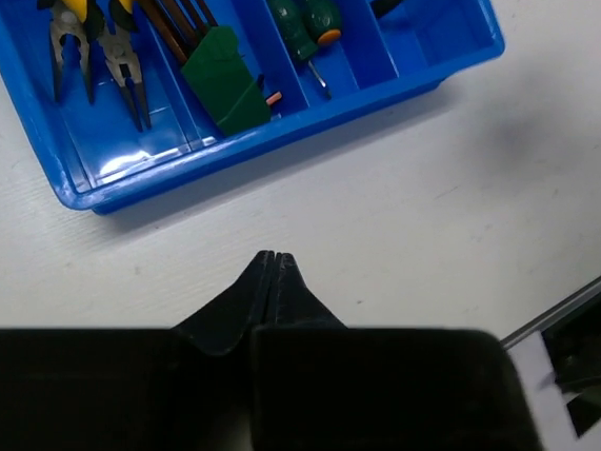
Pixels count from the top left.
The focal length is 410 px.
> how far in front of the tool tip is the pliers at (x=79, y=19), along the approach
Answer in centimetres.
18.2 centimeters.
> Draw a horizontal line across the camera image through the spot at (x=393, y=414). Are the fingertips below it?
No.
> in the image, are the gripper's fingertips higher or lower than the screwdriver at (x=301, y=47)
Lower.
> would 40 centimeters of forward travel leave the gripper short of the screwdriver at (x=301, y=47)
No.
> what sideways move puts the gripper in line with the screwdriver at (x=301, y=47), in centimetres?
Right by 1.3 centimeters.
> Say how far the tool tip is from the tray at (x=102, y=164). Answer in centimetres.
21.8 centimeters.
